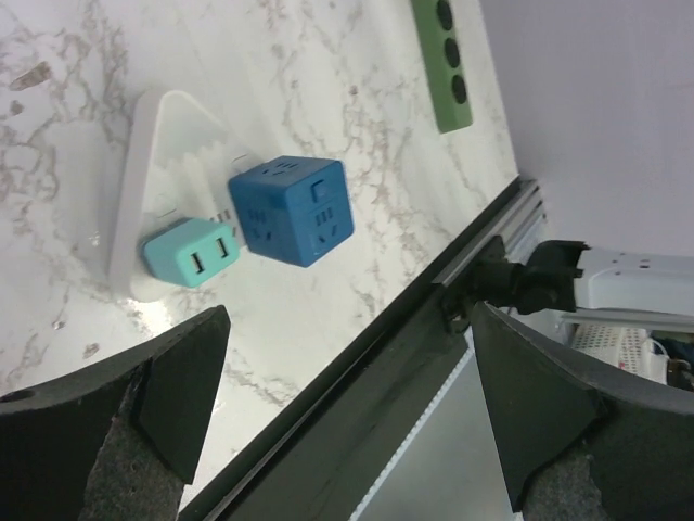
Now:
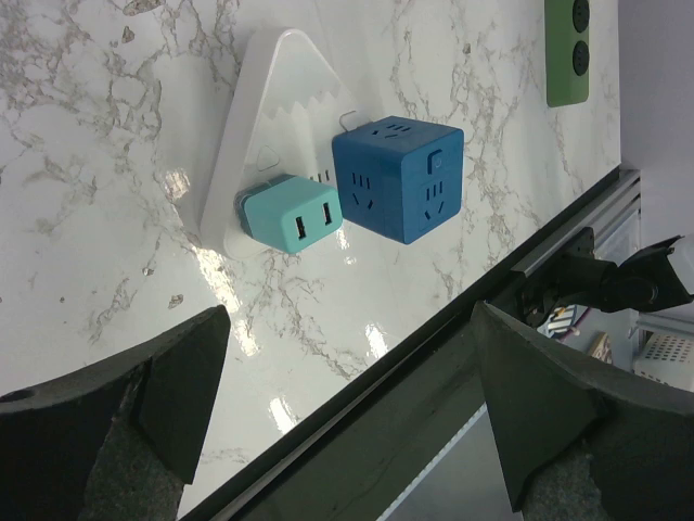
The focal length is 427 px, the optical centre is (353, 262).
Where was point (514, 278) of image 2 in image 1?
[433, 290]
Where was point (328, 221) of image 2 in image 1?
[224, 255]
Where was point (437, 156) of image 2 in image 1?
[320, 186]
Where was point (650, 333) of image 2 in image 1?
[576, 325]
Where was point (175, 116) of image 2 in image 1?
[72, 177]
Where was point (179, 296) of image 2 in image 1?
[94, 345]
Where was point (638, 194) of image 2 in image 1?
[540, 201]
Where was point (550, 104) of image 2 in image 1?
[441, 131]
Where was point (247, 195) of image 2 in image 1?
[147, 240]
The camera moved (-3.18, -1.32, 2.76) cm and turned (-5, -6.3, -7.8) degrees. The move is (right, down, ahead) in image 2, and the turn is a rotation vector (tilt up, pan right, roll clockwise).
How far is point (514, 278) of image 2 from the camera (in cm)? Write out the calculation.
Match in image 1: (433, 290)
Lens distortion: small
Corrected for the turn = (433, 290) rotated by (5, 6.3, 7.8) degrees = (480, 267)
Disparity in x = 480 - 514 = -34 px
Pixels from centre = 480 - 353 = 127 px
Depth = (focal length · move right - pixels from centre · move ahead) / disparity = (427 · (-3.18) - 127 · 2.76) / (-34) = (-1357.86 - 350.52) / (-34) = -1708.38 / (-34) = 50.2 cm
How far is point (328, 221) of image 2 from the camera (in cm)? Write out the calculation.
Match in image 1: (224, 255)
Lens distortion: small
Corrected for the turn = (224, 255) rotated by (5, 6.3, 7.8) degrees = (278, 204)
Disparity in x = 278 - 328 = -50 px
Pixels from centre = 278 - 353 = -75 px
Depth = (focal length · move right - pixels from centre · move ahead) / disparity = (427 · (-3.18) - (-75) · 2.76) / (-50) = (-1357.86 - (-207)) / (-50) = -1150.86 / (-50) = 23.0 cm
